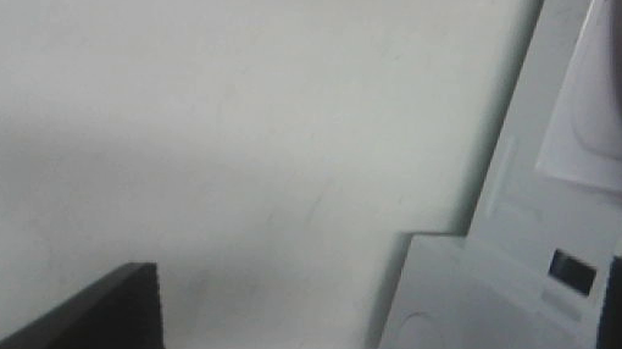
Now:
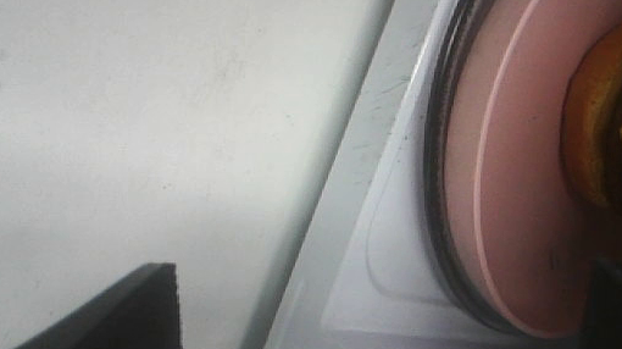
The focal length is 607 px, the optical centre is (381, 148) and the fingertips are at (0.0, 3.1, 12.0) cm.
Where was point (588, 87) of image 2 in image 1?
out of view
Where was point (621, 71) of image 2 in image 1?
out of view
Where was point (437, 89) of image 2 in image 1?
out of view
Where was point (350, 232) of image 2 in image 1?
[559, 86]
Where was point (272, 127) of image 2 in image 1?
[477, 3]
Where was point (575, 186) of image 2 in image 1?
out of view
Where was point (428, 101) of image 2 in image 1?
out of view
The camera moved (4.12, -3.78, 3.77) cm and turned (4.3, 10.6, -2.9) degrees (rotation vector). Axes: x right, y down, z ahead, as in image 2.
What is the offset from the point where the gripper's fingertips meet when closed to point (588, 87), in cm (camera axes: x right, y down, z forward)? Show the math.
In image 1: out of view, so can't triangulate
Depth by eye ≈ 30.1 cm
Right of the camera = (x - centre x) * depth / focal length = (588 - 381) * 30.1 / 607 = 10.3 cm
Down from the camera = (y - centre y) * depth / focal length = (87 - 148) * 30.1 / 607 = -3.0 cm
From the fingertips = (right, down, depth) - fingertips = (10.3, -3.0, 30.1) - (0.0, 3.1, 12.0) = (10.3, -6.1, 18.1) cm
If I closed now, would that point be between the fingertips? no
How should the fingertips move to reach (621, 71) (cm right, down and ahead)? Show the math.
In image 1: out of view, so can't triangulate
Depth by eye ≈ 29.4 cm
Right of the camera = (x - centre x) * depth / focal length = (621 - 381) * 29.4 / 607 = 11.6 cm
Down from the camera = (y - centre y) * depth / focal length = (71 - 148) * 29.4 / 607 = -3.7 cm
From the fingertips = (right, down, depth) - fingertips = (11.6, -3.7, 29.4) - (0.0, 3.1, 12.0) = (11.6, -6.8, 17.4) cm
If I closed now, would that point be between the fingertips? no
